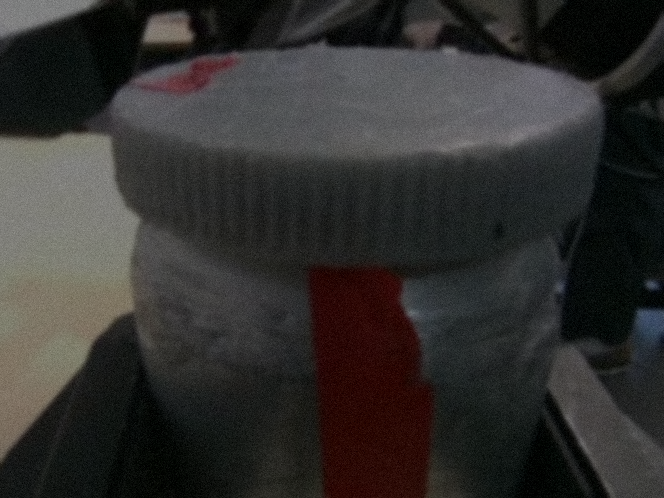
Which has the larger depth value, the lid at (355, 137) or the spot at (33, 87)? The spot at (33, 87).
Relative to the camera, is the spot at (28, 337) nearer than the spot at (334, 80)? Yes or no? No.
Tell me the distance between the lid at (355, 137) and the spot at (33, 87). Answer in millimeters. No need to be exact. 110 mm.
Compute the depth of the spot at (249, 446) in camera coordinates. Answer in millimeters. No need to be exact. 61 mm.
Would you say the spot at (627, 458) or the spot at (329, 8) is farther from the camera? The spot at (329, 8).
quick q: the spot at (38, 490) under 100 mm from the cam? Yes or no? Yes.
